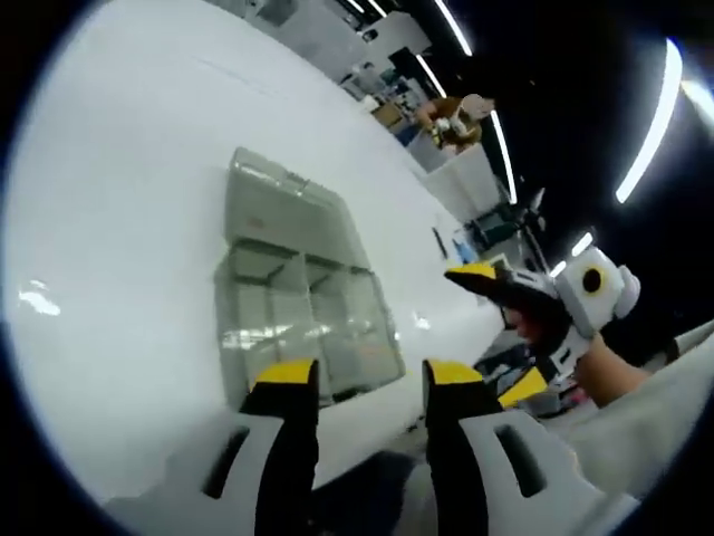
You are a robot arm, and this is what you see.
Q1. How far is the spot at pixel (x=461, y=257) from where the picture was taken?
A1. 40.3 in.

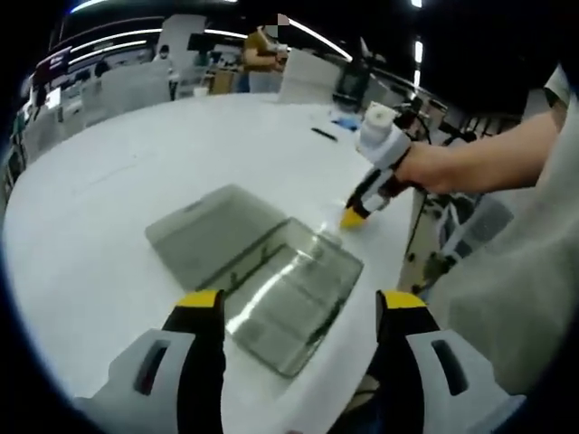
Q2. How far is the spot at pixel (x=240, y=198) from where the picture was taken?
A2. 11.6 in.

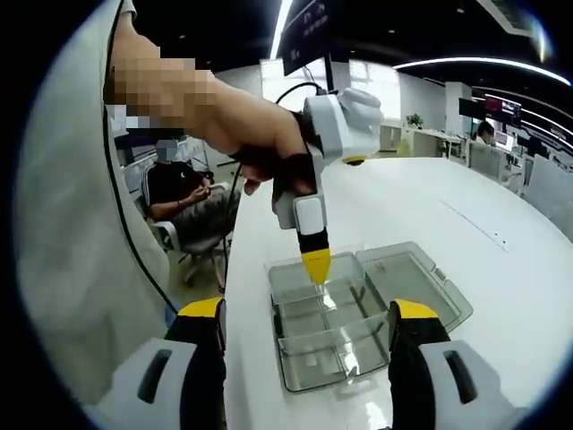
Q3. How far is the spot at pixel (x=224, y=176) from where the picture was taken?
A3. 130.1 in.

